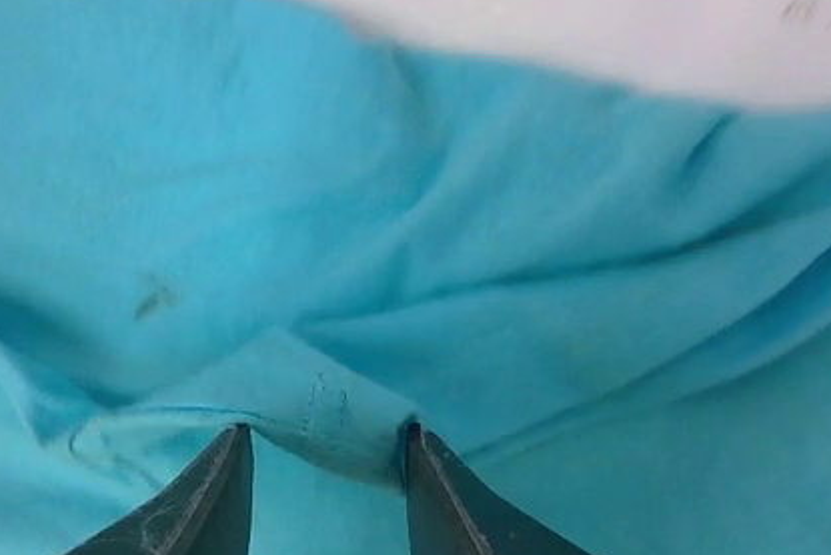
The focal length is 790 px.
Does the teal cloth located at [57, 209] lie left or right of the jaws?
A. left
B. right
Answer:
A.
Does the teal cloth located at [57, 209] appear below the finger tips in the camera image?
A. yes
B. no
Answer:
B.
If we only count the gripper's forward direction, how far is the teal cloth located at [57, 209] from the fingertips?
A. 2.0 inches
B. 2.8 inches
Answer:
B.
